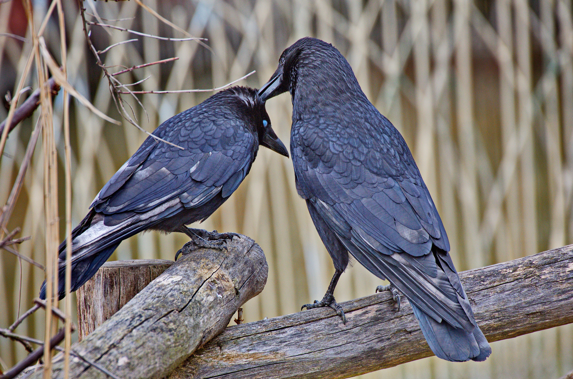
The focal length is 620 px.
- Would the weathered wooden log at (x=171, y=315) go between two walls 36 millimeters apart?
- no
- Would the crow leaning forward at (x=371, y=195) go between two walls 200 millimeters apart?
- yes
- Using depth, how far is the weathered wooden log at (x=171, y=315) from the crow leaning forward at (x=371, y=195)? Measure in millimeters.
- 285 millimeters
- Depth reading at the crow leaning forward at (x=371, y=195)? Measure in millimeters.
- 767 millimeters
